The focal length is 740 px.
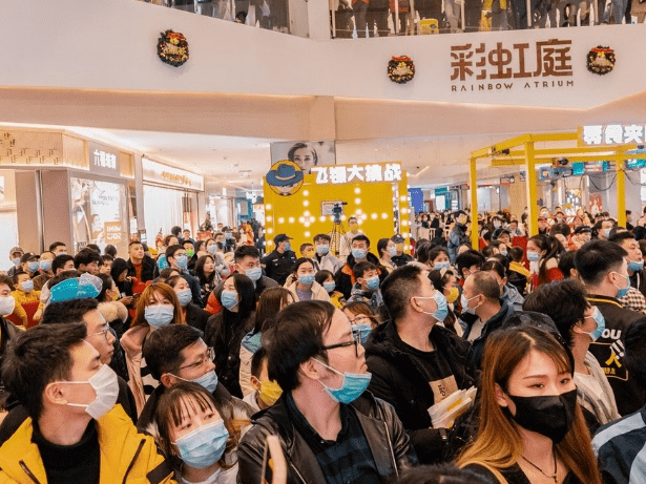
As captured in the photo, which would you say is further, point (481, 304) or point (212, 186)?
point (212, 186)

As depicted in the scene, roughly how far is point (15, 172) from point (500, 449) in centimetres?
1241

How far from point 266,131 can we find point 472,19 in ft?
14.7

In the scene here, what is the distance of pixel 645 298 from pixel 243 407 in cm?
431

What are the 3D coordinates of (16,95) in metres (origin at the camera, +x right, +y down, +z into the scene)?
(-4.64, -2.23, 10.88)

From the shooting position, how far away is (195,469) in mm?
2488

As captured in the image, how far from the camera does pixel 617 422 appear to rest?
242cm

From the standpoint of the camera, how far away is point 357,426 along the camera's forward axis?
8.17 feet

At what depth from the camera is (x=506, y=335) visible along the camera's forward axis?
2405 millimetres

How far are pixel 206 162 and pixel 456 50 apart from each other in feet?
31.3

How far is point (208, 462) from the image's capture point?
7.98ft

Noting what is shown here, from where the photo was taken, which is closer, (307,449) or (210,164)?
(307,449)

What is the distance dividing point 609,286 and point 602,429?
186cm

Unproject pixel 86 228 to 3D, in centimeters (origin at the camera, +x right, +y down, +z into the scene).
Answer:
(-456, -27, 1401)

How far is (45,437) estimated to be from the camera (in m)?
2.33

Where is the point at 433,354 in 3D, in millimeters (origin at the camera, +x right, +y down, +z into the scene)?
(541, 552, 3708)

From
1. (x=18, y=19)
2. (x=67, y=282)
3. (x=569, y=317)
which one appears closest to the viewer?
(x=569, y=317)

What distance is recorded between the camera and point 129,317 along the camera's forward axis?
245 inches

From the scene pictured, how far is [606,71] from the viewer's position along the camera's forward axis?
551 inches

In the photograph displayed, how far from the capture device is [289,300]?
497cm

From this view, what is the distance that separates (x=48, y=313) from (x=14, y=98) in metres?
8.31

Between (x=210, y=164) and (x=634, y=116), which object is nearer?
(x=634, y=116)

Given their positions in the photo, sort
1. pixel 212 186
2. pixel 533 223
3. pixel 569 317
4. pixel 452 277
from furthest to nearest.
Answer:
pixel 212 186 → pixel 533 223 → pixel 452 277 → pixel 569 317
